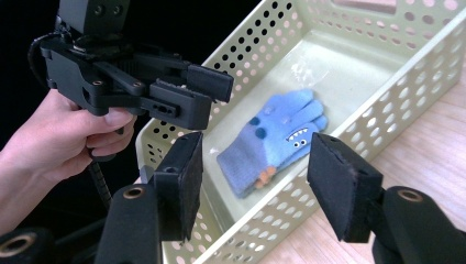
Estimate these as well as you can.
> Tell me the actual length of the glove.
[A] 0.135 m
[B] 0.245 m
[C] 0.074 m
A
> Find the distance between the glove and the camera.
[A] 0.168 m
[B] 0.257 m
B
